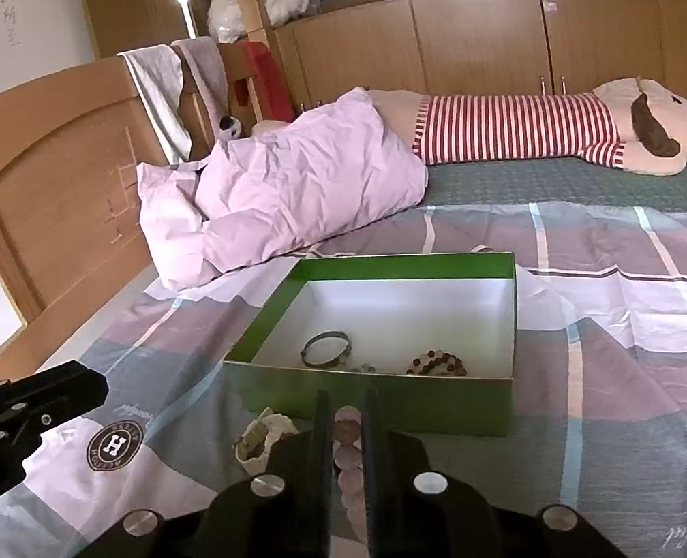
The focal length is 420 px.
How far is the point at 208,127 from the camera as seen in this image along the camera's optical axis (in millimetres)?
942

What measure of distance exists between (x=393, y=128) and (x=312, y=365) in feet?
2.395

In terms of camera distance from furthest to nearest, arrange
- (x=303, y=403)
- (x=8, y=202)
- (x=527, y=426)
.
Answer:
(x=8, y=202), (x=303, y=403), (x=527, y=426)

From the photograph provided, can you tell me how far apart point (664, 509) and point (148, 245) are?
88.8cm

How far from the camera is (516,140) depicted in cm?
92.0

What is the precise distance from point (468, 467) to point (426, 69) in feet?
3.725

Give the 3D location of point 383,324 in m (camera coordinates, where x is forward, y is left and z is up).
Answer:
(0.505, -0.048, -0.055)

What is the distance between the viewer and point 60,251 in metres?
0.593

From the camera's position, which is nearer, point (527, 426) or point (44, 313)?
point (527, 426)

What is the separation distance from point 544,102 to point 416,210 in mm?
504

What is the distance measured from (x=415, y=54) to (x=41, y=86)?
98.9 cm

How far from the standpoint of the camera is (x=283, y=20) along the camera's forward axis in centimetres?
115.6

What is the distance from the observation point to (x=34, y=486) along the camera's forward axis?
0.358m

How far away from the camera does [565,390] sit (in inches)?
13.77

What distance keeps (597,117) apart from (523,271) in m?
0.599

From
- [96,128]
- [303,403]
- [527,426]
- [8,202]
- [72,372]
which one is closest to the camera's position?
[72,372]

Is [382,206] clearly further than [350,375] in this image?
Yes

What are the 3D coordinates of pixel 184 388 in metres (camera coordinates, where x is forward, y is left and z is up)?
(0.464, 0.190, -0.128)

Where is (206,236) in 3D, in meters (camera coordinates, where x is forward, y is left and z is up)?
(0.680, 0.231, 0.074)

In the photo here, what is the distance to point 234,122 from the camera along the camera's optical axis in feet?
3.135

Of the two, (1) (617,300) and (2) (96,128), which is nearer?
(1) (617,300)

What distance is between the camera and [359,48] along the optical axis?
114.6 cm

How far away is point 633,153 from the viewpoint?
747 mm
